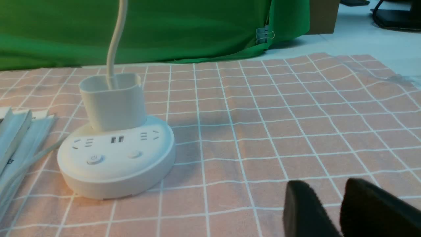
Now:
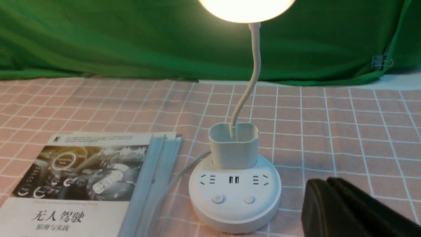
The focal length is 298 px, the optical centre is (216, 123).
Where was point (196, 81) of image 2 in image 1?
[79, 67]
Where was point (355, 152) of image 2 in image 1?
[249, 107]
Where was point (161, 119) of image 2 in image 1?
[31, 103]
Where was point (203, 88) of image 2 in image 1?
[87, 72]
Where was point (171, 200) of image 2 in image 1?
[35, 178]
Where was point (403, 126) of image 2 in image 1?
[290, 83]
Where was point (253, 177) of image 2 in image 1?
[141, 134]
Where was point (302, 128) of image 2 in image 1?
[196, 94]
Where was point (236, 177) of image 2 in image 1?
[121, 137]
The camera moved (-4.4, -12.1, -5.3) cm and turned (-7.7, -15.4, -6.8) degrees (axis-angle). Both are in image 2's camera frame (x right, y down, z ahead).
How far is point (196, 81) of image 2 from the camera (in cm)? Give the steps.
Same point in image 1: (79, 67)
Lens distortion: small
Without the rotation = (79, 67) rotated by (7.7, 15.4, 6.8) degrees = (173, 20)
Shift in y = 20 - 81 = -61 px
Pixels from centre = 20 - 123 = -103 px
Depth = (focal length * move down - pixels from centre * move ahead) / shift = (298 * (-12.1) - (-103) * (-5.3)) / (-61) = (-3605.8 - 545.9) / (-61) = -4151.7 / (-61) = 68.1 cm
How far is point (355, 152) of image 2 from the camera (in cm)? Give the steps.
Same point in image 1: (249, 107)
Lens distortion: small
Without the rotation = (249, 107) rotated by (7.7, 15.4, 6.8) degrees = (340, 73)
Shift in y = 73 - 152 = -79 px
Pixels from centre = 73 - 123 = -50 px
Depth = (focal length * move down - pixels from centre * move ahead) / shift = (298 * (-12.1) - (-50) * (-5.3)) / (-79) = (-3605.8 - 265) / (-79) = -3870.8 / (-79) = 49.0 cm
